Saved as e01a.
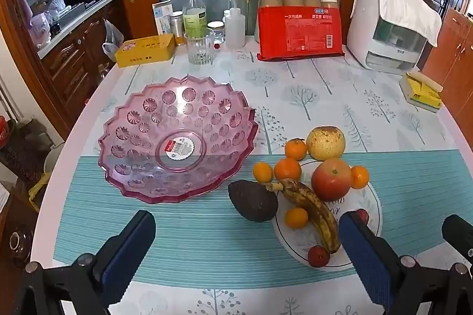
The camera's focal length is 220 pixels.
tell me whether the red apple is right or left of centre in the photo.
right
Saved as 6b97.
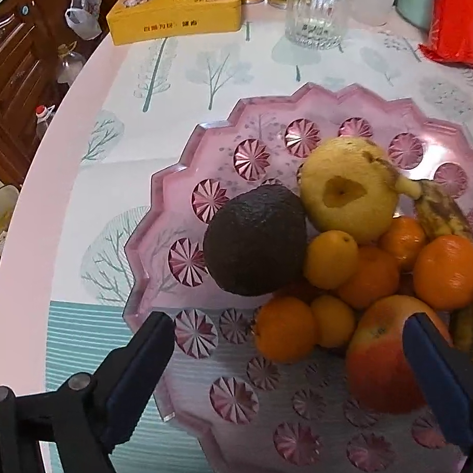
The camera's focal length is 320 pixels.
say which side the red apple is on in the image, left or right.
right
